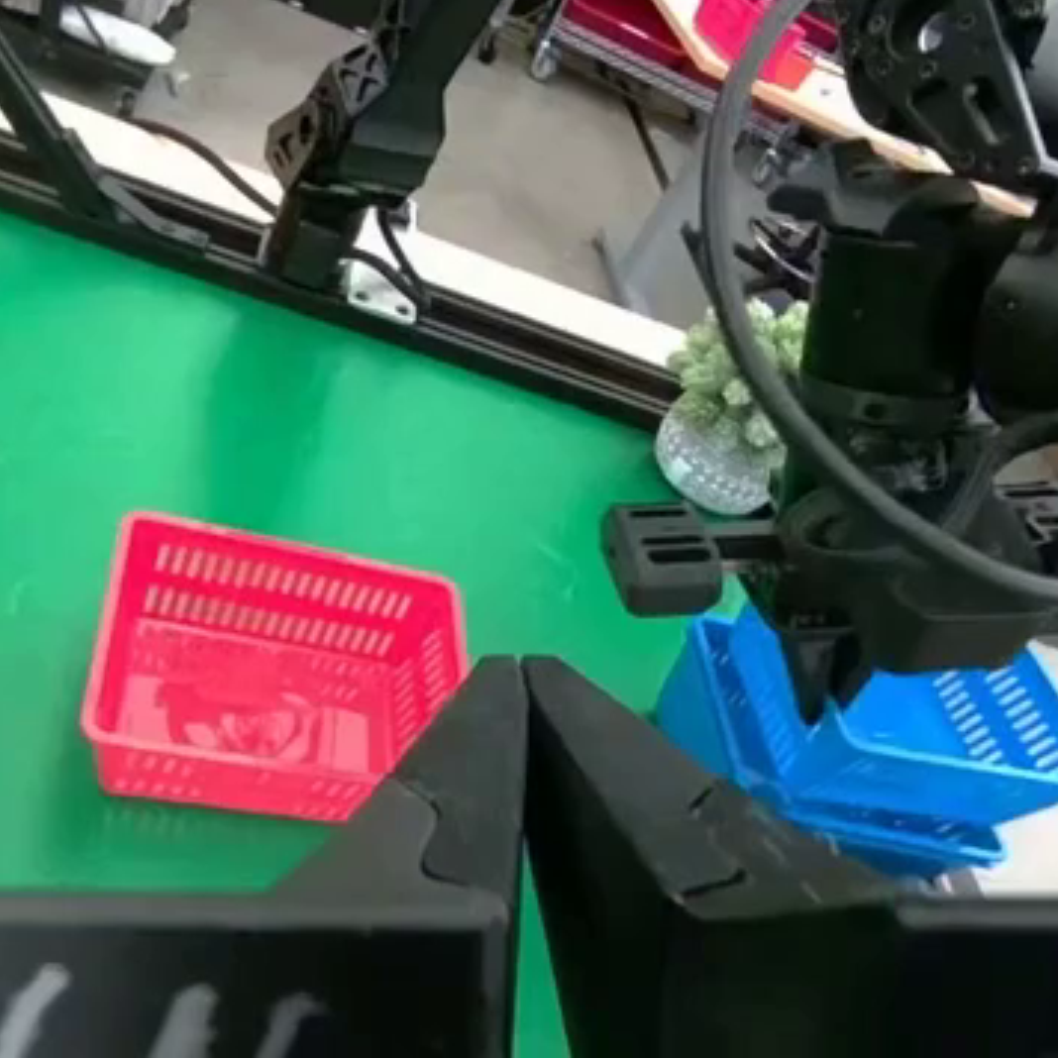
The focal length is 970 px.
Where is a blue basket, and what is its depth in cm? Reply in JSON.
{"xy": [943, 720], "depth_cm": 49.6}
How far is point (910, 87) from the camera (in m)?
0.268
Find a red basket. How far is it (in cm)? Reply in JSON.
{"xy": [277, 670], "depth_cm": 43.8}
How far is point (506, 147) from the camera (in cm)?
340.5
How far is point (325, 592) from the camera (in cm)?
43.4
